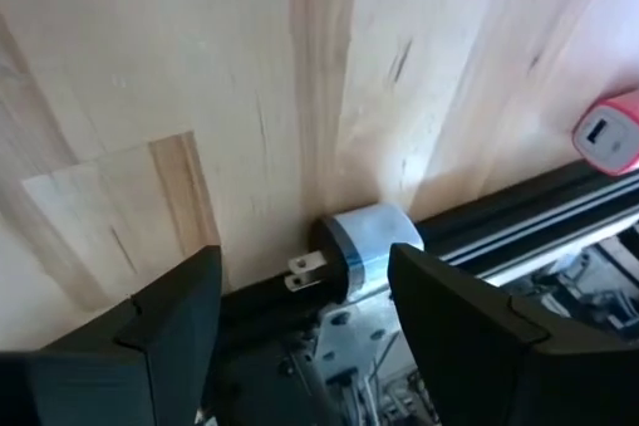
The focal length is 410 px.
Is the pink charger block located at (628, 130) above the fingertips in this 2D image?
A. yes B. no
A

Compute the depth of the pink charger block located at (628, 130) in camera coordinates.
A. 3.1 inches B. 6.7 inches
B

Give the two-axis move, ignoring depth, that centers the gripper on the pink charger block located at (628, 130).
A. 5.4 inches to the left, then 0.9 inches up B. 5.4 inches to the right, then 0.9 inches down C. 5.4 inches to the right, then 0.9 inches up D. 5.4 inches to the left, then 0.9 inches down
C

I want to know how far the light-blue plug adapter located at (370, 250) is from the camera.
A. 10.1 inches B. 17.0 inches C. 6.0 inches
C

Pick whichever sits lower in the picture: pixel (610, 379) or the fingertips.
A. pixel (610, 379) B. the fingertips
A

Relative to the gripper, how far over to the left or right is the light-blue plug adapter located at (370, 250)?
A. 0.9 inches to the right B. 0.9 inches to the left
A

